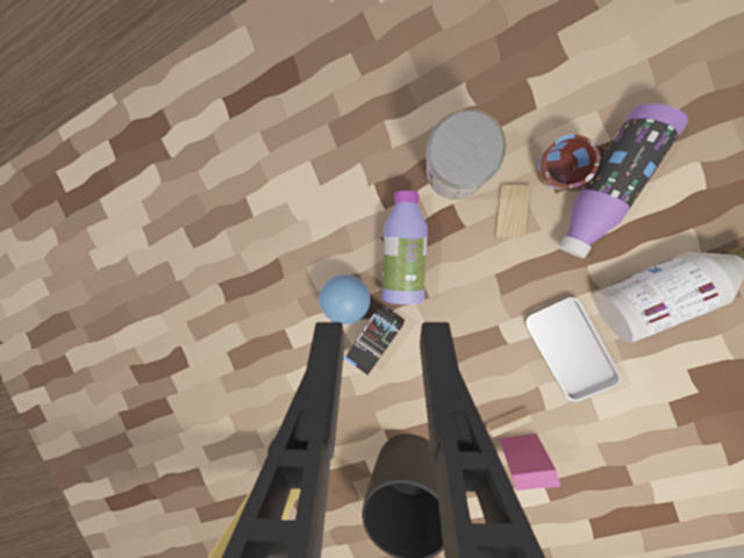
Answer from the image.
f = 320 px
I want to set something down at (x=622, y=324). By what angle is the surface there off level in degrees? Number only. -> 89
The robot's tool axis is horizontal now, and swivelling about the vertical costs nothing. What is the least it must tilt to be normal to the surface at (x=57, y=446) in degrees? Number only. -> 90
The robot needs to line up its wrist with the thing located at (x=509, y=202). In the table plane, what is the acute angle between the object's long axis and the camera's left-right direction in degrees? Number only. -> 87
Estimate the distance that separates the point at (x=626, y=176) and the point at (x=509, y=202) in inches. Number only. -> 4
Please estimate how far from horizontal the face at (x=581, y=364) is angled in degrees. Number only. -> 0
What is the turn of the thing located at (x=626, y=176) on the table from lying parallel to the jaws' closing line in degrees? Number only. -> 63
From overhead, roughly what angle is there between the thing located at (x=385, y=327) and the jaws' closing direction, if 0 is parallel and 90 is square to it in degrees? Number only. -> 57
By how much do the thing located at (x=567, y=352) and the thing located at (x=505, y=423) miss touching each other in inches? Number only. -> 2
